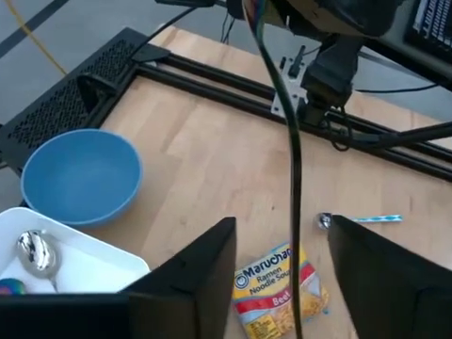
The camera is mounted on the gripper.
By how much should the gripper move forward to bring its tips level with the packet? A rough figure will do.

0.24 m

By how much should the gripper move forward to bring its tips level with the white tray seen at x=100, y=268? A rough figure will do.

0.25 m

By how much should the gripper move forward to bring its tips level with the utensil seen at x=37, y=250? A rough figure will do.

0.23 m

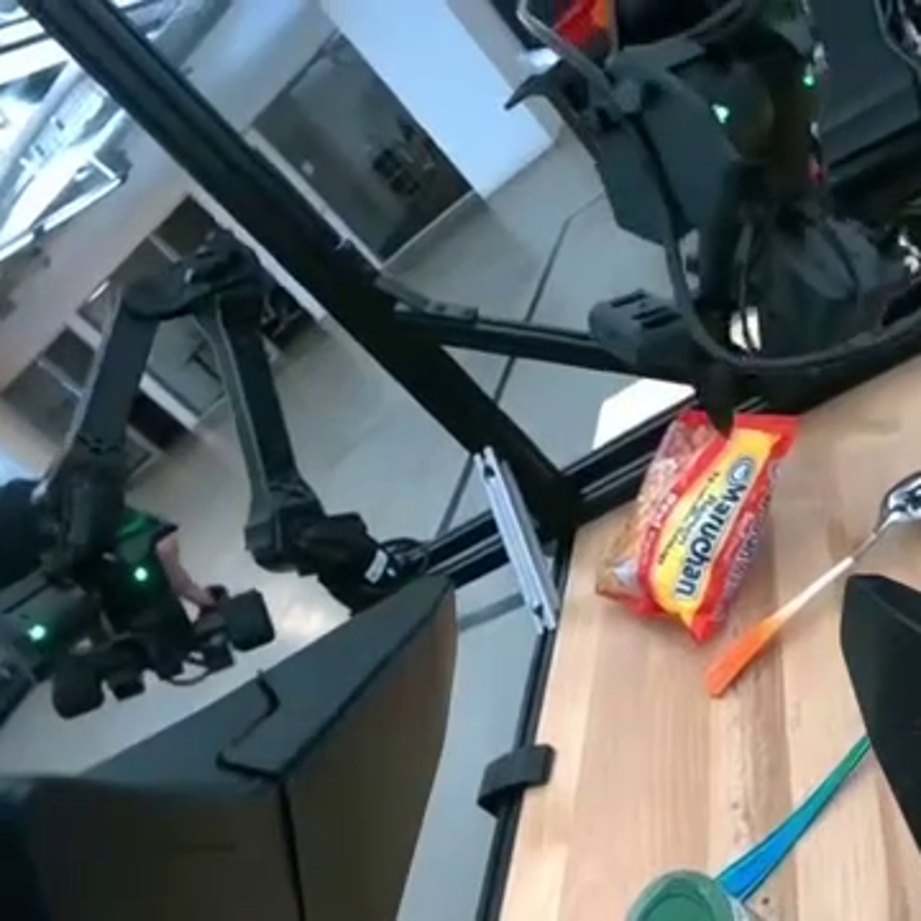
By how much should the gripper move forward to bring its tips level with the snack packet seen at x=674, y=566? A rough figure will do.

0.36 m

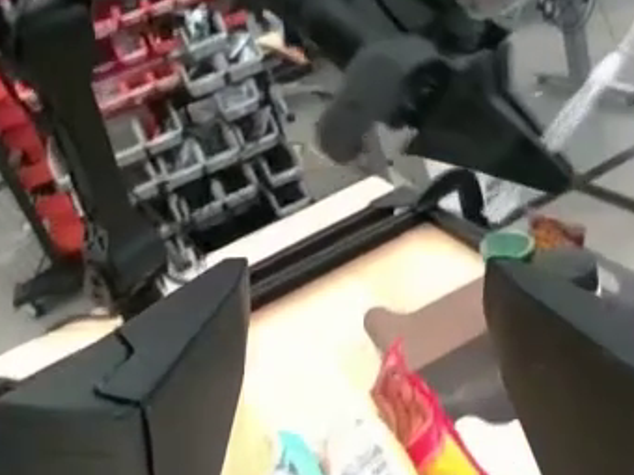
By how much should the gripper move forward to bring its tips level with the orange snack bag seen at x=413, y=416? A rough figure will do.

0.20 m

